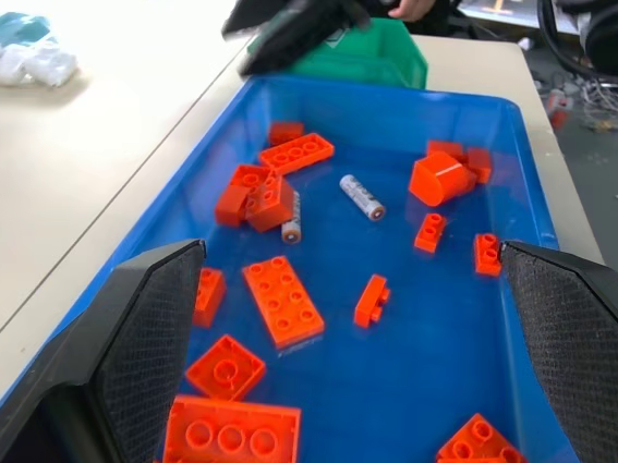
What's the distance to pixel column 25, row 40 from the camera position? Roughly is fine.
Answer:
22 inches
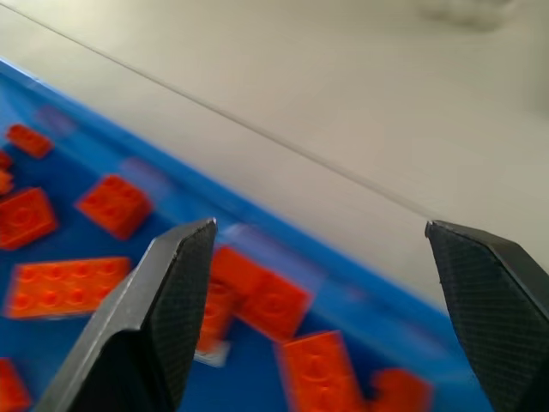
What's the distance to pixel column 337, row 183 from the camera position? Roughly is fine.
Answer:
9 inches
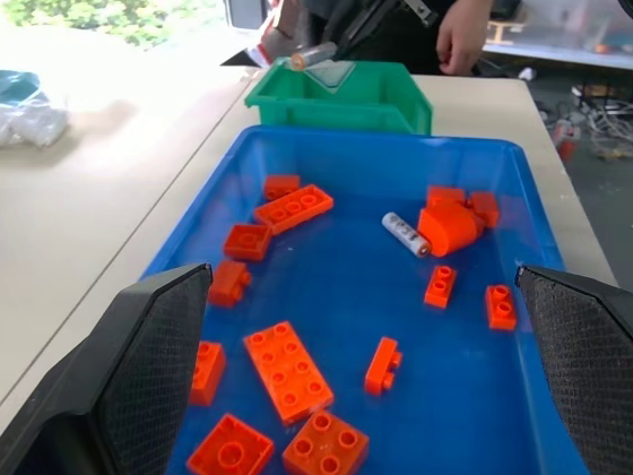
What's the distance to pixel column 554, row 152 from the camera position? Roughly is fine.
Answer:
18 inches
